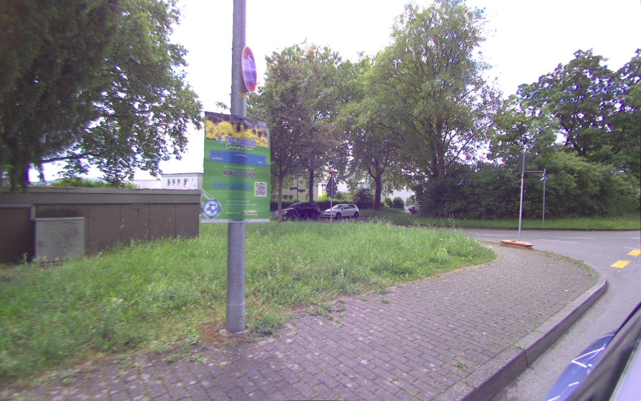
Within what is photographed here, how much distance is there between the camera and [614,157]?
25.9 metres

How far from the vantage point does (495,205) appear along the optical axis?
2182 centimetres

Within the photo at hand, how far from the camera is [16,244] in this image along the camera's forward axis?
6.64 metres

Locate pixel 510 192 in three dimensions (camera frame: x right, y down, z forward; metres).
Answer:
(12.92, -0.26, 22.05)

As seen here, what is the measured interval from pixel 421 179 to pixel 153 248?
24695mm

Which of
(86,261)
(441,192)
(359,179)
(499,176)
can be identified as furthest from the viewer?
(359,179)

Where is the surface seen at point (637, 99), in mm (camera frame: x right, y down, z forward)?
(23849, -6971, 24624)

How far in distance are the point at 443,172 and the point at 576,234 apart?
39.3ft

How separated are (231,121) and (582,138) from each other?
35.4 metres

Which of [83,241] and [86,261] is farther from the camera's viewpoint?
[83,241]

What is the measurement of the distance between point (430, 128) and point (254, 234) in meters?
23.0

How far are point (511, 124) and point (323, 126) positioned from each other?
23807 millimetres

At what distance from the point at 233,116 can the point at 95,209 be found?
6.07 m

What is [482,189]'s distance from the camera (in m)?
22.4

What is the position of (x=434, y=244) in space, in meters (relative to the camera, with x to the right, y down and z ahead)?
(2.89, 1.12, 8.11)

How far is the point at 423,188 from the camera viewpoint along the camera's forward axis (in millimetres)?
28766

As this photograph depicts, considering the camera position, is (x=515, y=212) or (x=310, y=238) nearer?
(x=310, y=238)

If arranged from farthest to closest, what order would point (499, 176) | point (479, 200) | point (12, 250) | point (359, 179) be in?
point (359, 179) → point (479, 200) → point (499, 176) → point (12, 250)

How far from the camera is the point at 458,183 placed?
2488cm

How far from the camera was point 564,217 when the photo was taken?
67.8ft

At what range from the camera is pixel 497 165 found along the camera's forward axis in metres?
24.1

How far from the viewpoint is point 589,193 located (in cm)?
2183

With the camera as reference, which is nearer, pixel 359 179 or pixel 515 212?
pixel 515 212
